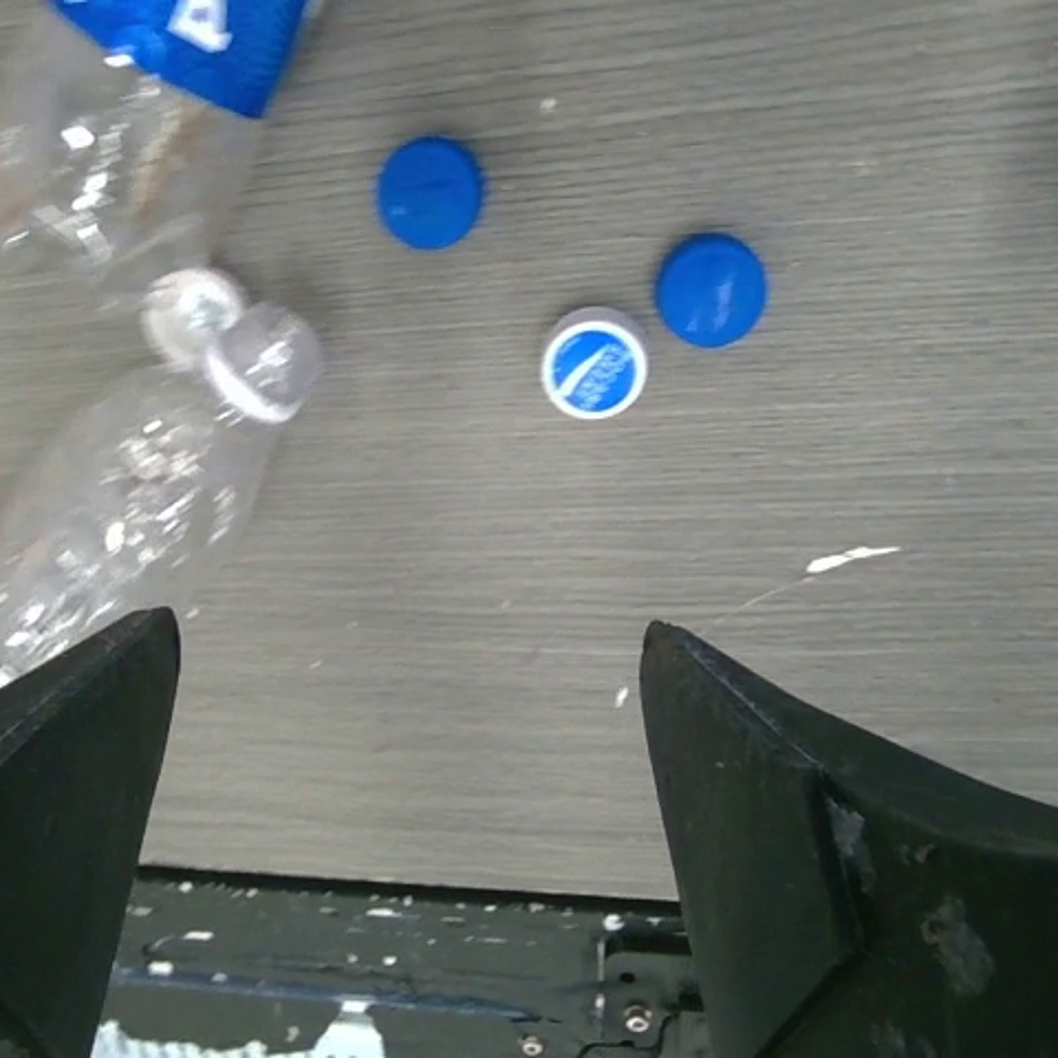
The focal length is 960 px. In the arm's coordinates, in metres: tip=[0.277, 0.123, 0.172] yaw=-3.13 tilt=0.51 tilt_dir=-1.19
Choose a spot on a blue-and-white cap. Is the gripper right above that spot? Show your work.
Blue-and-white cap: at (594, 366)
Where the gripper would land: (516, 381)
Offset right in the image: about 0.024 m
Offset up in the image: about 0.009 m
Image right, in the arm's axes = (cos(yaw), sin(yaw)) = (cos(-3.13), sin(-3.13)) = (-1.000, -0.012)
Image up, in the arm's axes = (-sin(yaw), cos(yaw)) = (0.012, -1.000)
Move = offset right * image right + offset up * image up = 0.024 * (-1.000, -0.012) + 0.009 * (0.012, -1.000) = (-0.024, -0.009) m
New position = tip + move = (0.277, 0.123) + (-0.024, -0.009) = (0.253, 0.114) m
Length of the move = sqrt((-0.024)^2 + (-0.009)^2) = 0.026 m
Lined up (within 0.02 m)? 0.026 >= 0.02, so no
